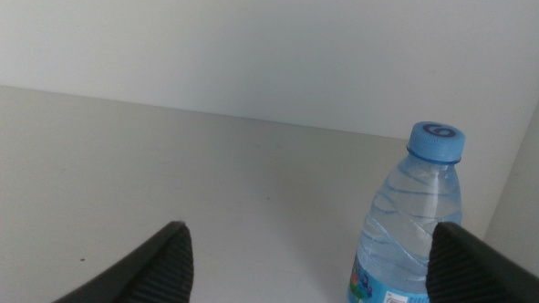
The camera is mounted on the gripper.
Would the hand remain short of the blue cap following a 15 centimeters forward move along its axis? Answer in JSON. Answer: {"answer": false}
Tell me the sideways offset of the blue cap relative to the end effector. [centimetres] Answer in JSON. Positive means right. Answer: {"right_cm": 7.5}
